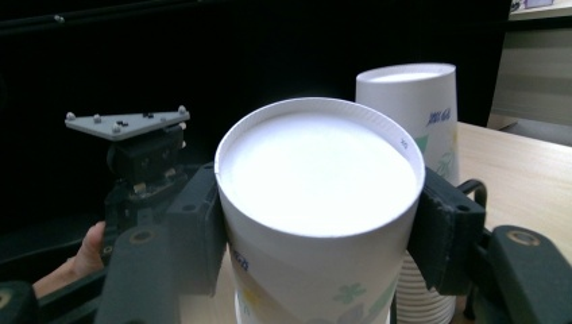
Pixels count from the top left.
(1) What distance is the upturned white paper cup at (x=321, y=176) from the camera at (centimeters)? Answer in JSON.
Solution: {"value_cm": 7.9}
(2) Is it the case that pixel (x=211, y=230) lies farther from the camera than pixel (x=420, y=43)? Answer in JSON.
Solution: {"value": false}
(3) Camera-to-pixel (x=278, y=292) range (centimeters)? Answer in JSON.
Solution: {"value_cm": 7.2}
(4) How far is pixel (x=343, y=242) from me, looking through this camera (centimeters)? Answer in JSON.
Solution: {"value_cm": 6.2}
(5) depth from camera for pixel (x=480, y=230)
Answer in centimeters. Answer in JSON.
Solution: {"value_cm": 7.1}
